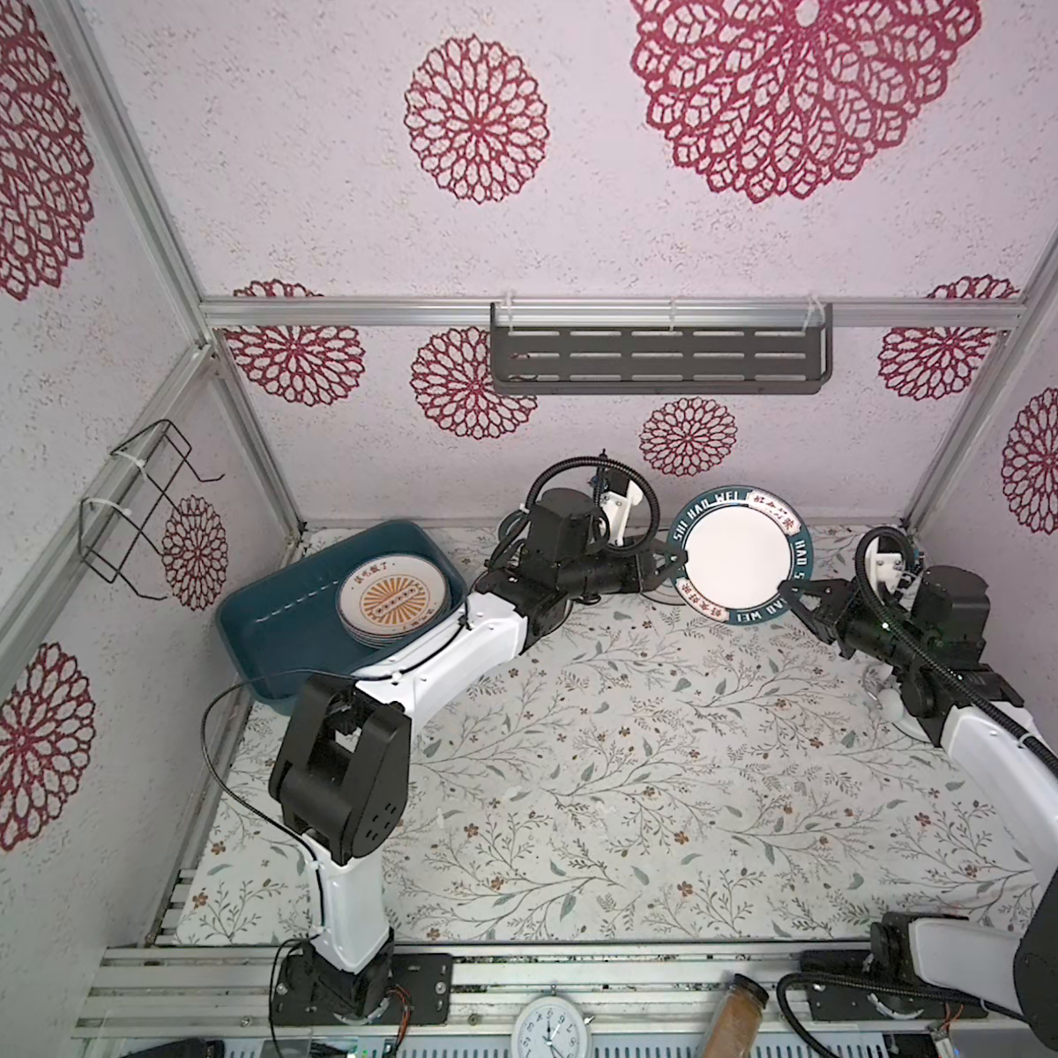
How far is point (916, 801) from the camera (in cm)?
90.7
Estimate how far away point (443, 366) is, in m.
1.041
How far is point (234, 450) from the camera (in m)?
1.103
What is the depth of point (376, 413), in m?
1.098
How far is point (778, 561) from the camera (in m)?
0.821
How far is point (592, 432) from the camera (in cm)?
114.6
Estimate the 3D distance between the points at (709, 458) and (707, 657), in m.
0.378
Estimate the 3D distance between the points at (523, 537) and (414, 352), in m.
0.497
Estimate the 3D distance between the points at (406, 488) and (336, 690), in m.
0.766
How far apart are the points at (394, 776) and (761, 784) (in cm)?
59.2
